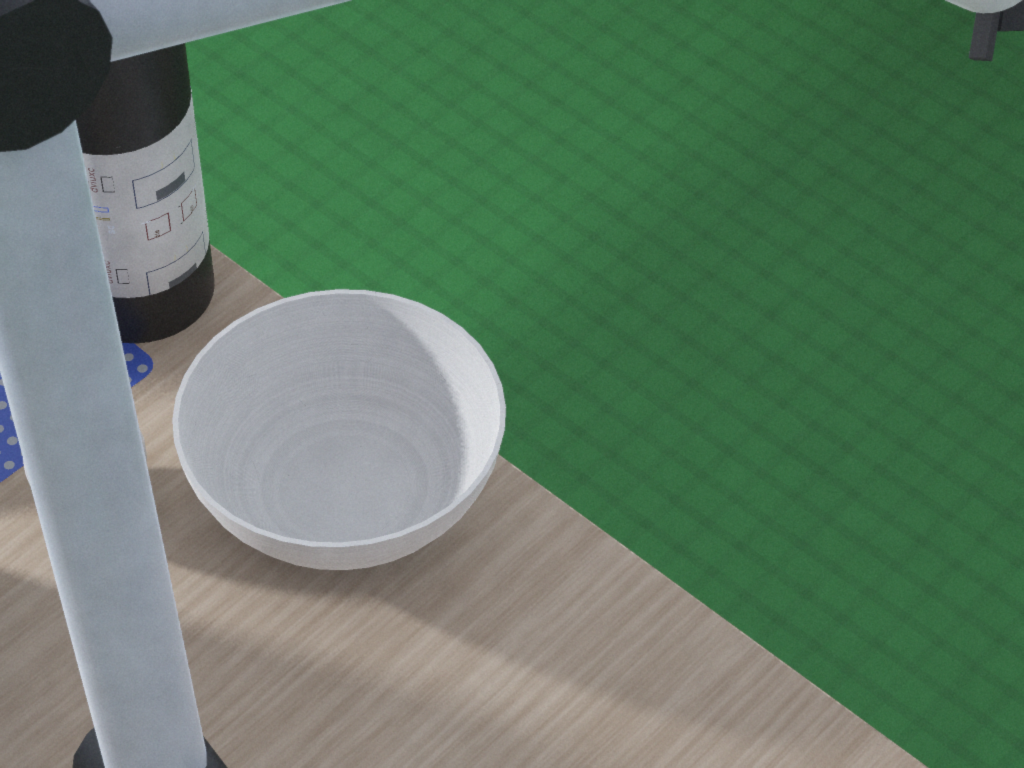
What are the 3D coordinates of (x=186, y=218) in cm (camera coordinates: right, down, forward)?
(-18.3, -9.3, 152.9)

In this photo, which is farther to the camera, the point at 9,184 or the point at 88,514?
the point at 88,514

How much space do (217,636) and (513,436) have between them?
1.17 meters

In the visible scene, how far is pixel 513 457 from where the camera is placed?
8.497 feet

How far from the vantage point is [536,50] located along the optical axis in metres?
2.95

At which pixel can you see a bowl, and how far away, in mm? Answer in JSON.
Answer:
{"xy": [339, 427], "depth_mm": 1534}

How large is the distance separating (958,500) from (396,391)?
1.14 meters

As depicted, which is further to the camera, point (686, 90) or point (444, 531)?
point (686, 90)

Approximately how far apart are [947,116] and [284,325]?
151.1cm

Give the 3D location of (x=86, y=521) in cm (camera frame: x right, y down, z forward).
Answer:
(-16.3, 5.3, 103.9)

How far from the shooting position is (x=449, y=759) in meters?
1.40

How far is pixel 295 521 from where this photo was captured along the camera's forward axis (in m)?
1.49

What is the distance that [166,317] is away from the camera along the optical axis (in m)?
1.57

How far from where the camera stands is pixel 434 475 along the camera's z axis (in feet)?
4.95

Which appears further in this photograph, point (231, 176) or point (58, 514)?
point (231, 176)

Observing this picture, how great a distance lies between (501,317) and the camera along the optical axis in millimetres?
2704

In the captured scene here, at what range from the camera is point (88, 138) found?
1.45 meters

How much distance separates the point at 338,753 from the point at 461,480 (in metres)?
0.17
